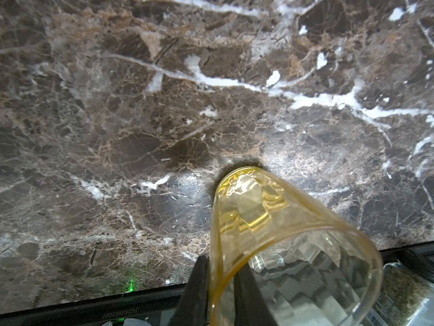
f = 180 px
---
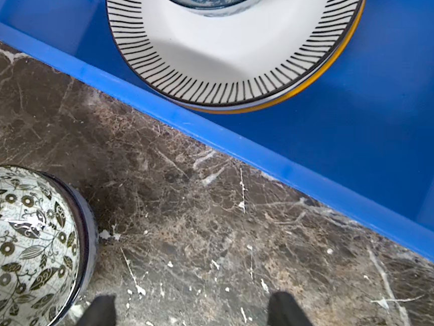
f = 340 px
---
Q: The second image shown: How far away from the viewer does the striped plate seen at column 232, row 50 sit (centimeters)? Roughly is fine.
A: Maybe 27 centimeters.
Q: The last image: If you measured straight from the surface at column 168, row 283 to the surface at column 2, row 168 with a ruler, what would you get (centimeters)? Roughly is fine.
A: Somewhere around 16 centimeters.
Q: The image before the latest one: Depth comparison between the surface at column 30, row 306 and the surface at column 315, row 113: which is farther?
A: It's the surface at column 30, row 306.
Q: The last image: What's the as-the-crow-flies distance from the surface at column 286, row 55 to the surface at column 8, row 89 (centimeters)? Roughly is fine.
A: About 30 centimeters.
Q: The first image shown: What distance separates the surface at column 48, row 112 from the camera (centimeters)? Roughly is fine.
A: Maybe 13 centimeters.
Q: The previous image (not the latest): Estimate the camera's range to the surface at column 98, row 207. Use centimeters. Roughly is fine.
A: Roughly 15 centimeters from the viewpoint.
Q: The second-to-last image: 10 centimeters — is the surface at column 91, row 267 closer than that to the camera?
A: no
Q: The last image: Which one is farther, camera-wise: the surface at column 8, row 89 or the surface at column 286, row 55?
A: The surface at column 8, row 89, I'd say.
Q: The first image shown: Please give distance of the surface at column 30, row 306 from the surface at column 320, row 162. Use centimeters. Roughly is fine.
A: My estimate is 30 centimeters.
